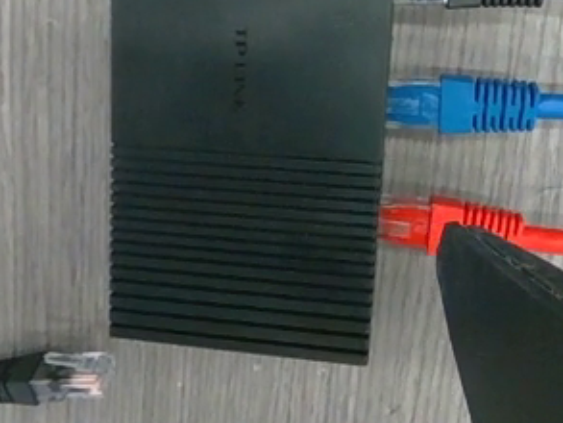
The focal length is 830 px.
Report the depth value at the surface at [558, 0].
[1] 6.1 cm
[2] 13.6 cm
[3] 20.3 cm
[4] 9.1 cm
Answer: 3
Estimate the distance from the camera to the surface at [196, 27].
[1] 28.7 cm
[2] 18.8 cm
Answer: 2
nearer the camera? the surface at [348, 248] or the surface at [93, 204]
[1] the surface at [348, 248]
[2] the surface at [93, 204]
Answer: 1
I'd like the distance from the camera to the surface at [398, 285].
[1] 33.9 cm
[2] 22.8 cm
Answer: 2
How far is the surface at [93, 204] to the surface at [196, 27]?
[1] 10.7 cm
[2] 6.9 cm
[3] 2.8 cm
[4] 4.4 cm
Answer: 2
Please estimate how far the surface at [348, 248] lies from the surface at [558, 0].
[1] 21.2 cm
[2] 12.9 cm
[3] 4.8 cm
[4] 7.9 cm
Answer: 4
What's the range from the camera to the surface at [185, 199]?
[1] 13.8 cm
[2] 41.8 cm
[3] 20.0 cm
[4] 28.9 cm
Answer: 3
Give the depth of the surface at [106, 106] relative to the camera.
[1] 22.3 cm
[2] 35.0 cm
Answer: 1
